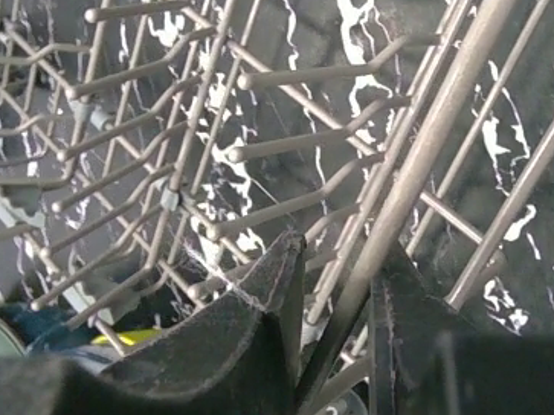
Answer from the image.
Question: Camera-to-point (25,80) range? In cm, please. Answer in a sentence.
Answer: The distance between the lens and point (25,80) is 50.9 cm.

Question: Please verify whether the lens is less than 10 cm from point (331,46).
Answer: no

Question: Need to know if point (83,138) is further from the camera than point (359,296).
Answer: yes

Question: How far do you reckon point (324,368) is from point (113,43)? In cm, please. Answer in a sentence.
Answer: Taking depth into account, point (324,368) and point (113,43) are 34.5 cm apart.

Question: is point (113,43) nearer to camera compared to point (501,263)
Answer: no

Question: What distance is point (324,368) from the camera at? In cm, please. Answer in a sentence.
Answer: The distance from the camera to point (324,368) comes out to 12.8 cm.

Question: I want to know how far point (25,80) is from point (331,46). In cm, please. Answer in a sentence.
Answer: A string stretched from point (25,80) to point (331,46) would measure 28.9 cm.

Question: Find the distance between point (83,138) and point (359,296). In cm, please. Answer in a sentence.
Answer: distance from point (83,138) to point (359,296) is roughly 38.6 cm

